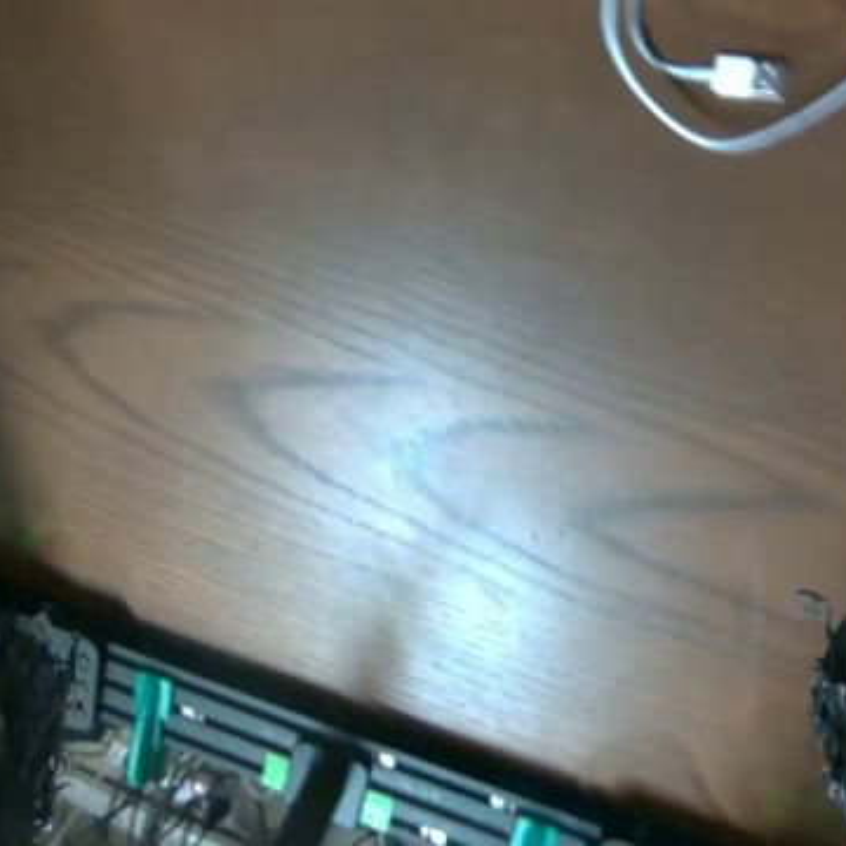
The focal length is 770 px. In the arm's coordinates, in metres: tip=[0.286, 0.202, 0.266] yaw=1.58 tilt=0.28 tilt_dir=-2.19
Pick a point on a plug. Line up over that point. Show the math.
Plug: pixel (748, 78)
Where the gripper would land: (557, 343)
Offset right in the image ≈ 0.070 m
Offset up in the image ≈ 0.110 m
Image right, in the arm's axes = (cos(yaw), sin(yaw)) = (cos(1.58), sin(1.58)) = (-0.009, 1.000)
Image up, in the arm's axes = (-sin(yaw), cos(yaw)) = (-1.000, -0.009)
Move = offset right · image right + offset up · image up = 0.070 · (-0.009, 1.000) + 0.110 · (-1.000, -0.009) = (-0.111, 0.069) m
Goal = tip + move = (0.286, 0.202) + (-0.111, 0.069) = (0.175, 0.271) m
Length of the move = √((-0.111)² + 0.069²) = 0.131 m
Already lined up (within 0.02 m)? 0.131 ≥ 0.02, so no
